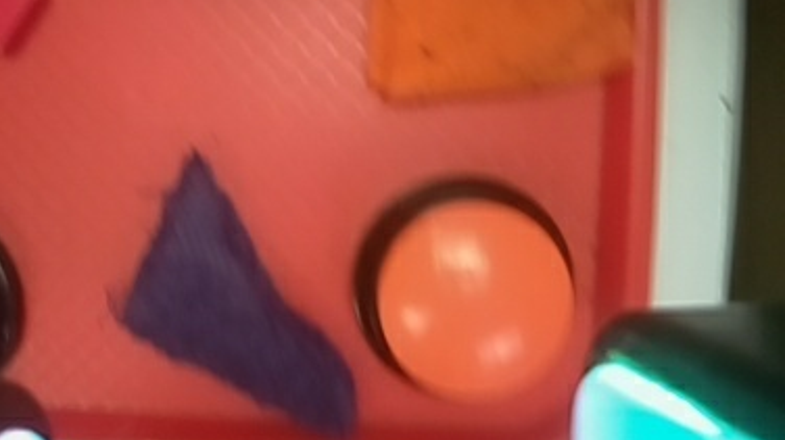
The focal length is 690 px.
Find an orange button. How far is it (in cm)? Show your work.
Location: (472, 303)
Endpoints: (474, 199), (474, 399)
Apparent span = 399 - 199 = 200 px
Real span ≈ 7.2 cm
Distance = focal length * real span / apparent span = 690 * 7.2 / 200 = 24.8 cm
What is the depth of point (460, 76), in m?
0.257
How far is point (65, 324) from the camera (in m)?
0.277
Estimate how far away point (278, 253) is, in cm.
27.3
